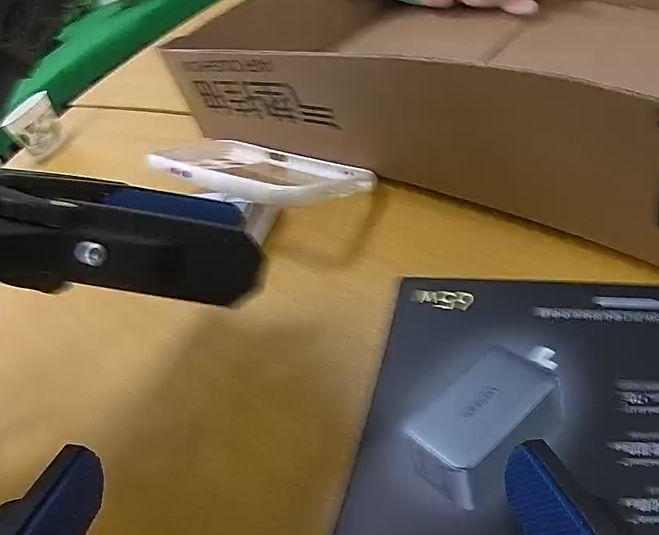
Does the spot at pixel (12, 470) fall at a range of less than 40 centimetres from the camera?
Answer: yes
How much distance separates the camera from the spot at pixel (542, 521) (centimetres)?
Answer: 8.1 centimetres
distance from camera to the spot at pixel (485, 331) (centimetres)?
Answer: 13.9 centimetres
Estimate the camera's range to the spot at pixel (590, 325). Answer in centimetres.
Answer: 12.8 centimetres
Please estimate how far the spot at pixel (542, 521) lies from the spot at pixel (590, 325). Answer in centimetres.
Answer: 6.6 centimetres
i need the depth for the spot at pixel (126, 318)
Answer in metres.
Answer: 0.254 metres
